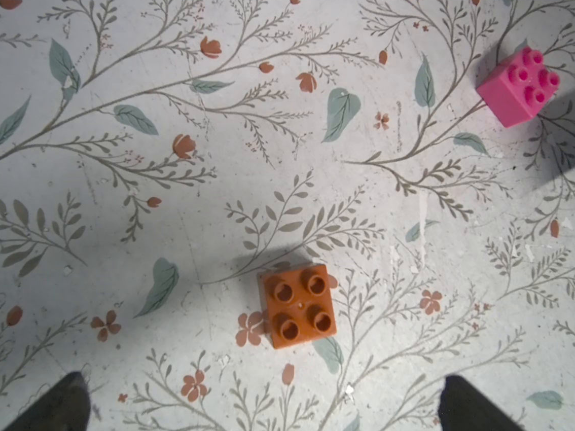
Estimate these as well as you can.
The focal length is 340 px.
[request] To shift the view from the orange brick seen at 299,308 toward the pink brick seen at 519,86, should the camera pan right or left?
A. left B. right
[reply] B. right
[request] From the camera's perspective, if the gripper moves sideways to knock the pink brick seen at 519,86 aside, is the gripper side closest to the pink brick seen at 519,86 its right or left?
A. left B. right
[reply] B. right
